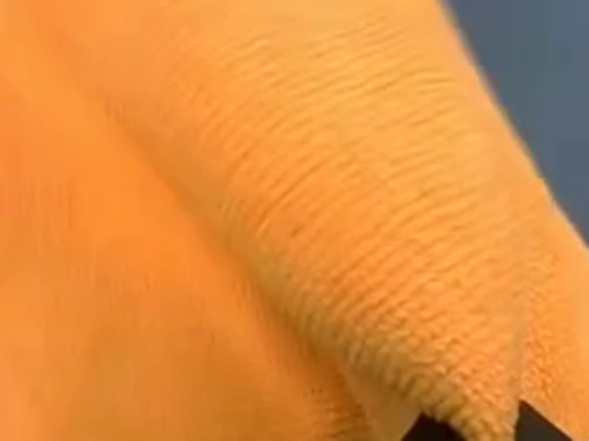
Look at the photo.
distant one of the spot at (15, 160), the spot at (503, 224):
spot at (15, 160)
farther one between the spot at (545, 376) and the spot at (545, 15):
spot at (545, 15)
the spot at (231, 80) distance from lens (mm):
124
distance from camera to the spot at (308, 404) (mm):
135
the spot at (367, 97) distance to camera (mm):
117
